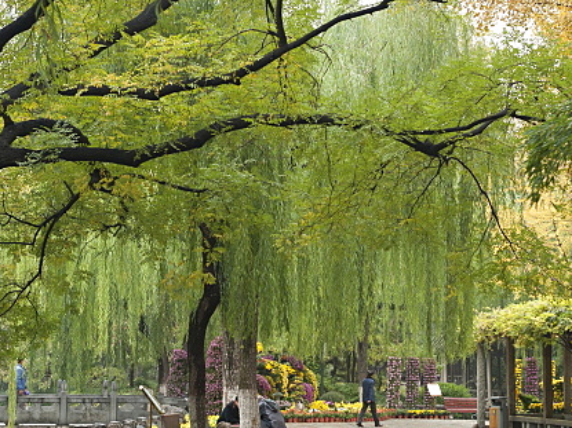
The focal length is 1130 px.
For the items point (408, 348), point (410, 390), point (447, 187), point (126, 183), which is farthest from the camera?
point (410, 390)

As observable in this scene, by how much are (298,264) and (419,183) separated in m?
3.95

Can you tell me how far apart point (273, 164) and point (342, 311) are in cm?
325

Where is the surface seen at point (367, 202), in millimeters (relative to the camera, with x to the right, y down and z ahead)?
(892, -122, 12407)

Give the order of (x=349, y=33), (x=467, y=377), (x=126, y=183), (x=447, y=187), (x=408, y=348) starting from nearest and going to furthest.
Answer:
1. (x=126, y=183)
2. (x=447, y=187)
3. (x=349, y=33)
4. (x=408, y=348)
5. (x=467, y=377)

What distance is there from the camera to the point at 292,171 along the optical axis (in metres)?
15.3

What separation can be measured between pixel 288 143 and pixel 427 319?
5062 mm

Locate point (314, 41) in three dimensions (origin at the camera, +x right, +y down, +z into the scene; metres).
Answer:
(0.31, -1.84, 12.00)

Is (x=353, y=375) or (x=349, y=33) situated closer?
(x=349, y=33)

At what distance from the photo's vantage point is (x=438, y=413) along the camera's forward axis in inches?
1537

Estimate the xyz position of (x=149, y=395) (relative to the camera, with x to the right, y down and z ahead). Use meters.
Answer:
(-2.29, 3.05, 18.87)

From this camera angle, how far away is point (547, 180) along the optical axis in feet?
25.4

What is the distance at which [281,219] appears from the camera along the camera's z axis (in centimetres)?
1565

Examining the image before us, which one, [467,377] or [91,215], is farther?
[467,377]

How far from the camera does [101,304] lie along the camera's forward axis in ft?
61.6

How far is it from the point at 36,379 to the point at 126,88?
17234mm

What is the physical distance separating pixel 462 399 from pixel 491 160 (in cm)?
2790

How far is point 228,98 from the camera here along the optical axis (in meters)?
11.1

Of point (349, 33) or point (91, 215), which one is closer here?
point (91, 215)

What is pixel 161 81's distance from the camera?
32.5 feet

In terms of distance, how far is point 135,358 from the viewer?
23.0 meters

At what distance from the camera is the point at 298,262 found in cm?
1716

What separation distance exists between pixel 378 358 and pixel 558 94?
27867 millimetres
